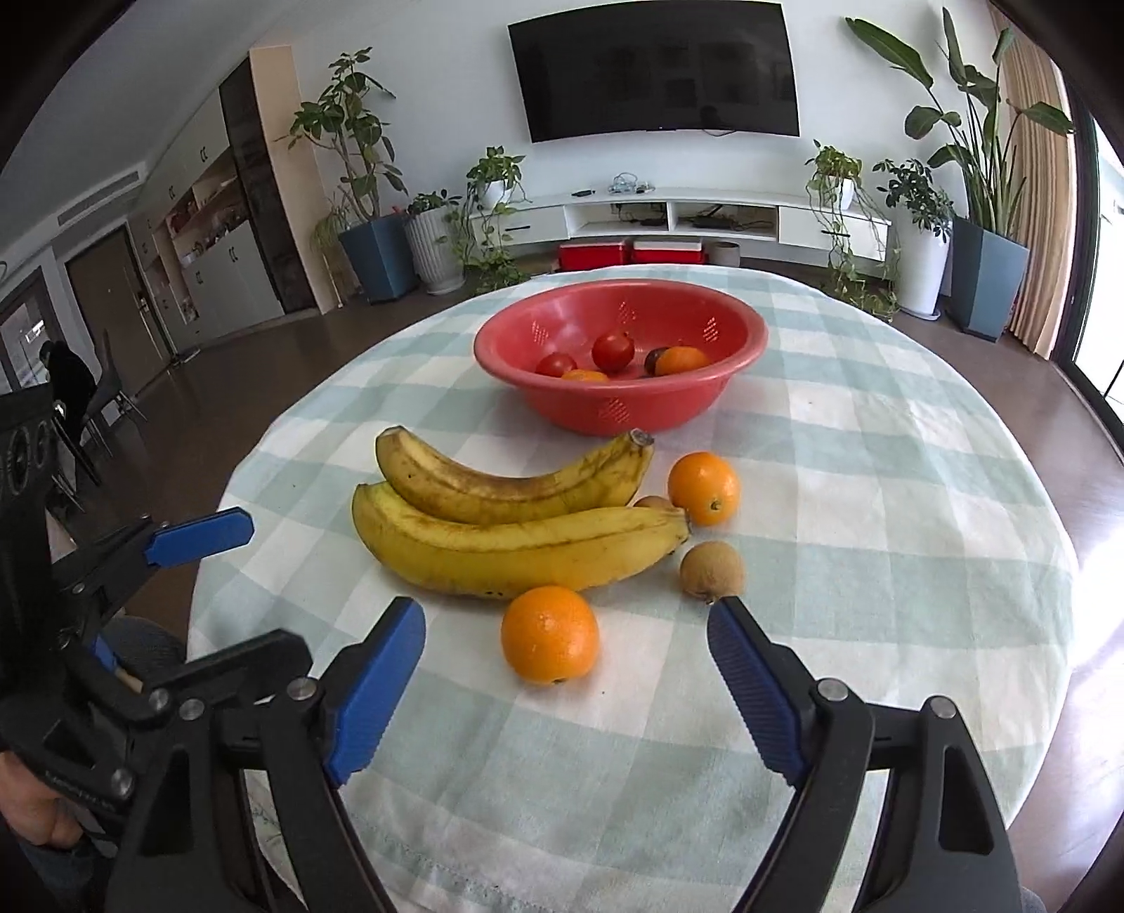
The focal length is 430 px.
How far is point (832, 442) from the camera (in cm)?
23.6
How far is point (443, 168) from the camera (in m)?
1.880
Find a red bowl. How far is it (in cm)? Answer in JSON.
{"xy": [657, 312], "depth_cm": 33.3}
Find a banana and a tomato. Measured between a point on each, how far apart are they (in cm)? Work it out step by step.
Banana: at (595, 546), depth: about 16.5 cm
Tomato: at (615, 350), depth: about 31.5 cm
Offset in the image plane: about 13.0 cm
Depth offset = 31.5 - 16.5 = 15.0 cm
Total distance = sqrt(offset in the image plane^2 + depth offset^2) = sqrt(13.0^2 + 15.0^2) = 19.8 cm
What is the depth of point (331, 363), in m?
1.840
